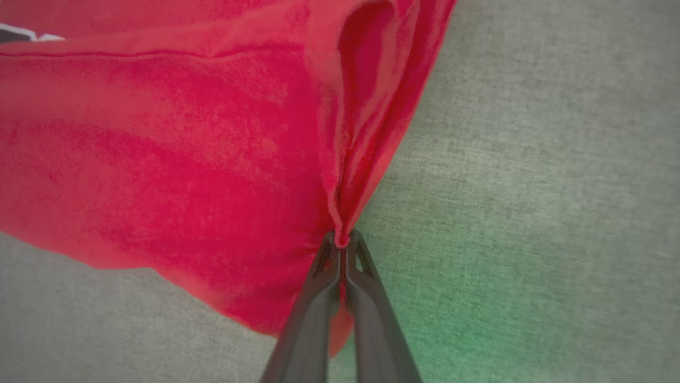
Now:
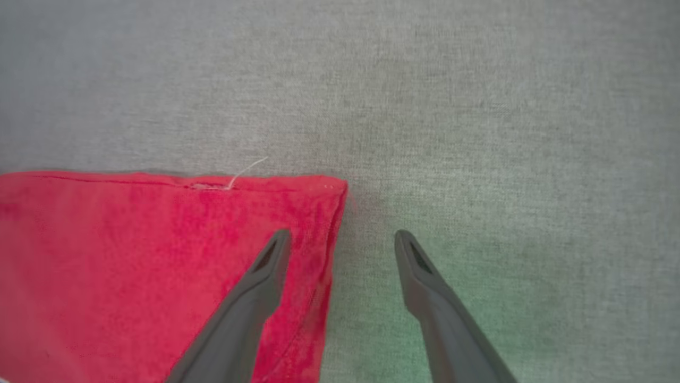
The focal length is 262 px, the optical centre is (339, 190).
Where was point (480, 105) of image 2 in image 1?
out of view
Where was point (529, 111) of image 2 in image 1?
out of view
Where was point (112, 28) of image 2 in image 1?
out of view
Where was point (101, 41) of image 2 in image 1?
out of view
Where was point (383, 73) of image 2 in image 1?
out of view
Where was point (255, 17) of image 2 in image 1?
out of view
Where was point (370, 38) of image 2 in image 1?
out of view
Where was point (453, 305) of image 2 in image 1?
on the gripper
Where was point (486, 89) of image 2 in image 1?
out of view
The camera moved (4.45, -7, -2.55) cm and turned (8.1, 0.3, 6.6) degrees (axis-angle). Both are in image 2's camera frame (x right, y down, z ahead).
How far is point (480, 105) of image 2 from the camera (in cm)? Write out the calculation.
In image 1: out of view, so can't triangulate
Estimated depth ≈ 13.1 cm
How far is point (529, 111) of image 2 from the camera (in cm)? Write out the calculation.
In image 1: out of view, so can't triangulate
Estimated depth ≈ 12.7 cm
